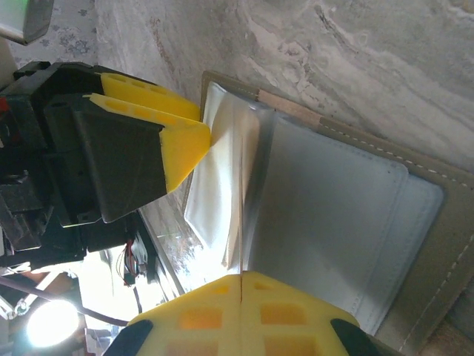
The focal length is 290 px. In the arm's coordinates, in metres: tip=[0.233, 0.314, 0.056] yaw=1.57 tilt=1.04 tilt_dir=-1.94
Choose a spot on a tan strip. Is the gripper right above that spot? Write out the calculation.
Tan strip: pixel (309, 119)
Spot straight below the gripper: (327, 259)
Gap right in the picture ≈ -0.009 m
Gap up in the picture ≈ 0.056 m
Picture right, in the arm's axes = (cos(yaw), sin(yaw)) = (cos(1.57), sin(1.57)) = (0.001, 1.000)
Picture up, in the arm's axes = (-sin(yaw), cos(yaw)) = (-1.000, 0.001)
Move = gap right × picture right + gap up × picture up = -0.009 × (0.001, 1.000) + 0.056 × (-1.000, 0.001) = (-0.056, -0.009) m
New position = tip + move = (0.233, 0.314) + (-0.056, -0.009) = (0.177, 0.305) m
Distance to move = √((-0.056)² + (-0.009)²) = 0.057 m
Lined up (within 0.02 m)? 0.057 ≥ 0.02, so no
